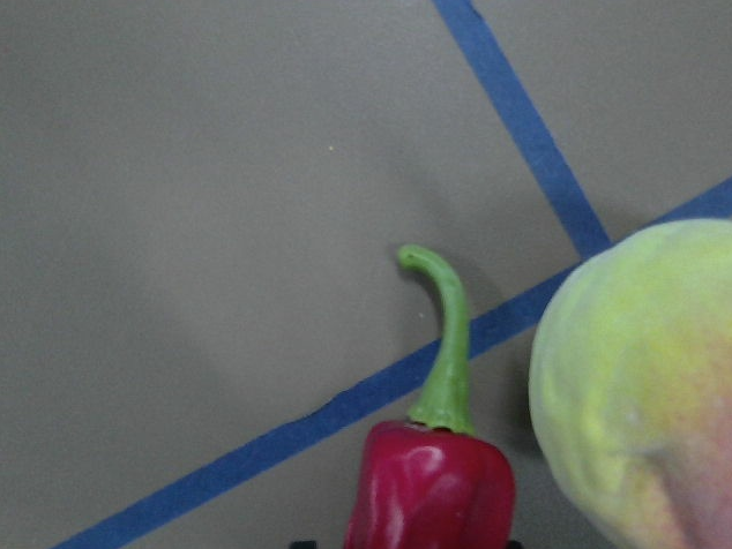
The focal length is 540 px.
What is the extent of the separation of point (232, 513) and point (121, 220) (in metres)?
0.09

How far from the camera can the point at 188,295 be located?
15.7 cm

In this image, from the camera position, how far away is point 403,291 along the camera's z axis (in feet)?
0.51

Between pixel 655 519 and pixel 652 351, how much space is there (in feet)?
0.10

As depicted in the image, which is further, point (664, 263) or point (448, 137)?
point (448, 137)

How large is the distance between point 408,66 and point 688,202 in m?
0.09

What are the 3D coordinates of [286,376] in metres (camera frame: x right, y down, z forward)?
(-0.023, 0.030, 0.158)

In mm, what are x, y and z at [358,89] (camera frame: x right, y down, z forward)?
(-2, -53, 152)

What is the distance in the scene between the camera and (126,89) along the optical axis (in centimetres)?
15.3

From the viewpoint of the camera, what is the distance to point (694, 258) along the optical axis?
10.1 cm

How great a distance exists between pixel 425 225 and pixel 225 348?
0.225ft

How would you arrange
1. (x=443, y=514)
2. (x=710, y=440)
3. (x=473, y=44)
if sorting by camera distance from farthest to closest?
1. (x=473, y=44)
2. (x=443, y=514)
3. (x=710, y=440)

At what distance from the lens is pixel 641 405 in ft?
0.31

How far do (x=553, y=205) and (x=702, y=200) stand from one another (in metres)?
0.04

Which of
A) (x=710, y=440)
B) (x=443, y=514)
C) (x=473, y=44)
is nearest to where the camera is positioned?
(x=710, y=440)

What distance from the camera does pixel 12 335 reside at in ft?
0.52

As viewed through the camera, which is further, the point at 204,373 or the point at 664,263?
the point at 204,373

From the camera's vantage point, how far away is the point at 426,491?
11.8 centimetres

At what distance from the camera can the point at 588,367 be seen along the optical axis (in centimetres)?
10.3

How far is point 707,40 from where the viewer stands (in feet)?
0.49

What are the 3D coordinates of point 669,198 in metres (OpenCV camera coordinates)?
(0.086, -0.022, 0.153)

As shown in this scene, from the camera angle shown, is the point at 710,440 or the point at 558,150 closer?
the point at 710,440
